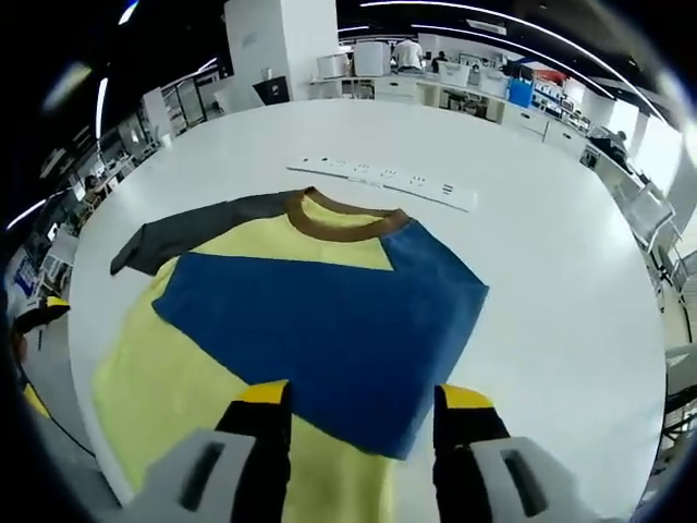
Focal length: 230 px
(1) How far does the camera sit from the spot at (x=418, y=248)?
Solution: 20.8 cm
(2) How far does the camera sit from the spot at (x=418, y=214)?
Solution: 24.4 cm
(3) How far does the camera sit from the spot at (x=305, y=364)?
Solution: 14.9 cm
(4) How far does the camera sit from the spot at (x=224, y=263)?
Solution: 21.1 cm
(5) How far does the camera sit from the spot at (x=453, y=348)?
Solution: 15.0 cm
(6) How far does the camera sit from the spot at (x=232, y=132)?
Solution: 58.5 cm
